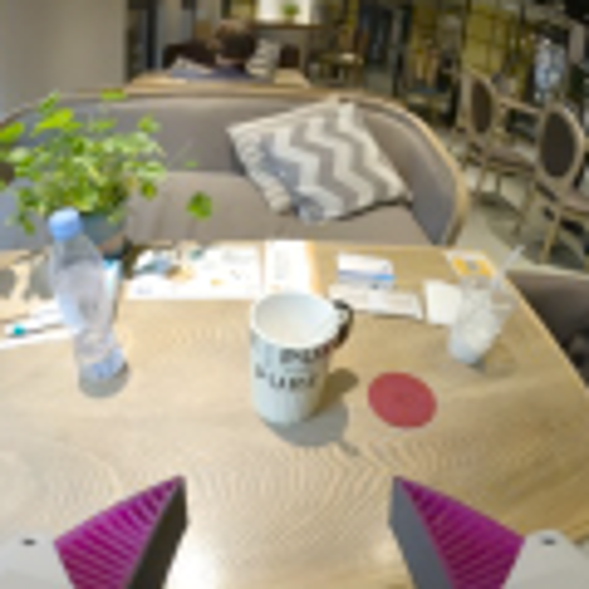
I'd like the distance from the camera to the round patterned mug at (296, 360).
[A] 1.47 m
[B] 0.77 m
[C] 2.81 m
[D] 0.40 m
[D]
Could you estimate how far point (262, 80) is from the camera?
[A] 2.87 m
[B] 1.66 m
[B]
I want to know how far point (527, 527) is from the camera.
[A] 0.23 m
[B] 0.15 m
[C] 0.60 m
[D] 0.37 m
[D]
